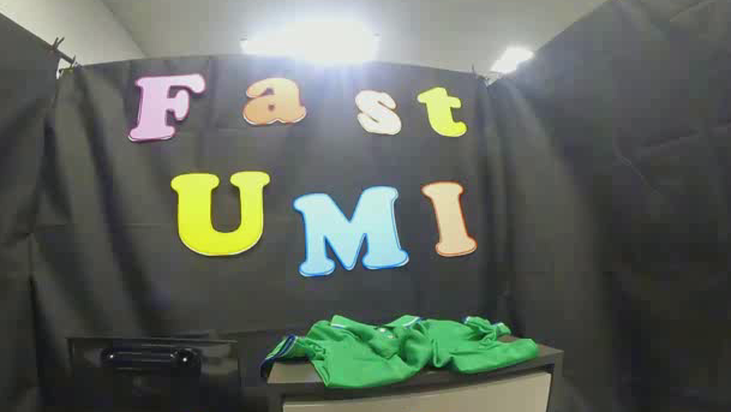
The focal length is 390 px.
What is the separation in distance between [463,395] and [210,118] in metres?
1.292

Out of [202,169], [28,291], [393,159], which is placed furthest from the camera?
[393,159]

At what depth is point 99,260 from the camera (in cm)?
99.3

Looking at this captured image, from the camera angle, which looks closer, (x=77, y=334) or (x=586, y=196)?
(x=77, y=334)

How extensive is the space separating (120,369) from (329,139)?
3.607ft

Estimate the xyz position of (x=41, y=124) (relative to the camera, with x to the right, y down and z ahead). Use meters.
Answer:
(-1.069, -0.376, 0.976)

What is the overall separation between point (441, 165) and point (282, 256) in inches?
28.13

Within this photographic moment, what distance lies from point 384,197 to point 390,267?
28.0cm

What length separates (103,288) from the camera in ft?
3.193

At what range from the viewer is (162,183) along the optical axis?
1.185 m

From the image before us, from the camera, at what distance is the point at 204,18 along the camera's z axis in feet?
7.762

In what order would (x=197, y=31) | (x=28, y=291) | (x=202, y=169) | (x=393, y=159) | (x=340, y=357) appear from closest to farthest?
(x=340, y=357) < (x=28, y=291) < (x=202, y=169) < (x=393, y=159) < (x=197, y=31)

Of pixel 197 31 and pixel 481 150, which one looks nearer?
pixel 481 150

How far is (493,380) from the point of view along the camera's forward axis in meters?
0.429

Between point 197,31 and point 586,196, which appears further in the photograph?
point 197,31

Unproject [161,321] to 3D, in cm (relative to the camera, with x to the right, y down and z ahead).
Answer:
(-62.0, 39.3, 103.5)

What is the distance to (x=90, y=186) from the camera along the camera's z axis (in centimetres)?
104.0

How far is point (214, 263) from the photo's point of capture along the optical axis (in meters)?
1.166

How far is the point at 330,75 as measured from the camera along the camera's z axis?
1.533 meters

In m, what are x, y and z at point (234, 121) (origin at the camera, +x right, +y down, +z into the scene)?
(-0.462, -0.363, 1.350)

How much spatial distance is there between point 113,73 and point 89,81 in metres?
0.102

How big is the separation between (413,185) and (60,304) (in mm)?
1269

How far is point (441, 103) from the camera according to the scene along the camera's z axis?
162.0 centimetres
